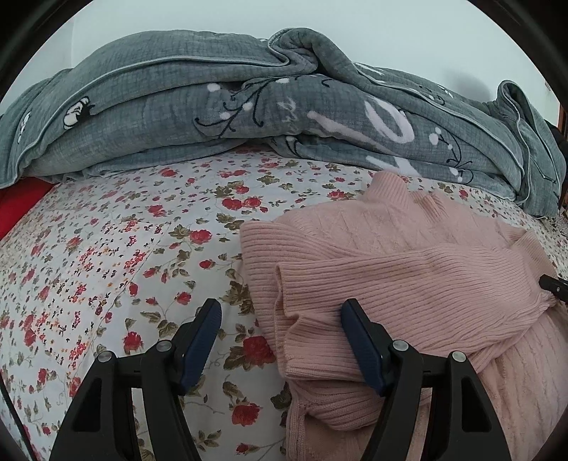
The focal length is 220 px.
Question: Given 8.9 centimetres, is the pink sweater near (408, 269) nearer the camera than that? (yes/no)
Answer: No

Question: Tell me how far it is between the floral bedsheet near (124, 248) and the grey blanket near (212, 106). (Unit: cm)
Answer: About 22.3 centimetres

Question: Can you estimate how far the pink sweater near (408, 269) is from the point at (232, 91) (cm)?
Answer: About 31.1 centimetres

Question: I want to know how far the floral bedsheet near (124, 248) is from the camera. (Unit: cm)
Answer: About 16.0 centimetres

